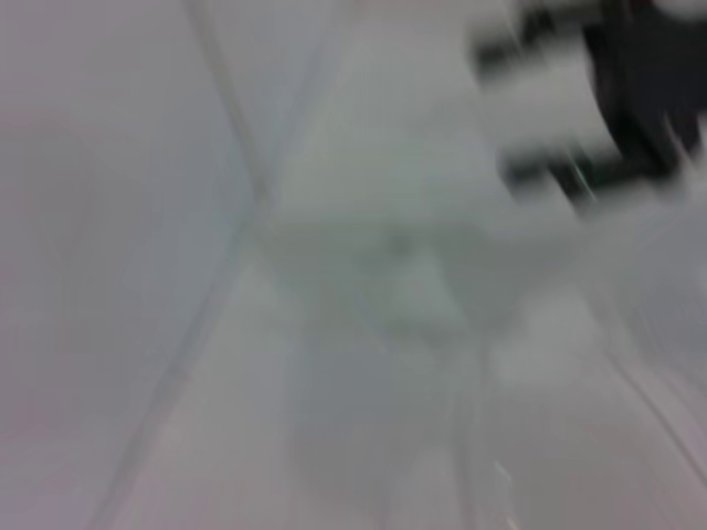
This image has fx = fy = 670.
Input: camera distance: the spot at column 600, row 242 less than the spot at column 166, row 82? Write 1 for yes and 0 for no.
Output: 0
Input: The spot at column 570, row 278 or the spot at column 114, row 184: which one is farther away from the camera?
Output: the spot at column 570, row 278
Input: So is the spot at column 572, row 374 further from the camera than 20 centimetres, would you say? Write 1 for yes and 0 for no.
Output: 1
Input: The spot at column 259, row 172 — depth? Report lengths in cm.
Output: 46.1 centimetres
Input: does the spot at column 289, row 447 exceed 100 centimetres in distance from the camera
Write 1 for yes and 0 for no.
Output: 0
Input: Tell me how far it is between the spot at column 166, row 82 and the spot at column 570, row 278. Report lengths in cm.
Output: 28.8 centimetres
Input: What's the straight distance from the spot at column 600, row 242 over to the spot at column 114, row 184? Report lengths in cm.
Output: 32.6 centimetres
